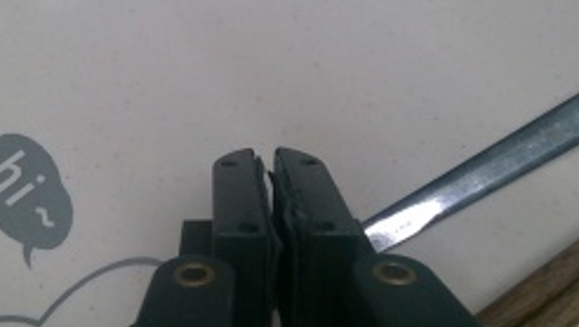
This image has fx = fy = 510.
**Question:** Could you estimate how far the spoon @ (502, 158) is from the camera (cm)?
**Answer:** 12.5 centimeters.

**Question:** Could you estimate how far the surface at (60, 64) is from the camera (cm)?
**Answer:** 12.6 centimeters.

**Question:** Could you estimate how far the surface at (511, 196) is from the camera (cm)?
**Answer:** 12.2 centimeters.

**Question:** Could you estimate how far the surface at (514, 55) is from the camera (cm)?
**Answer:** 13.8 centimeters.

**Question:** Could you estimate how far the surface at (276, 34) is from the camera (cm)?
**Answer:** 13.6 centimeters.

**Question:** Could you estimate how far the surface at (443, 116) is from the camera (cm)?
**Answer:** 12.9 centimeters.

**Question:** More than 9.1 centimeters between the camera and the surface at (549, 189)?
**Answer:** Yes.

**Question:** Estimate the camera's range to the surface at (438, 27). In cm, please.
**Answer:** 14.0 centimeters.

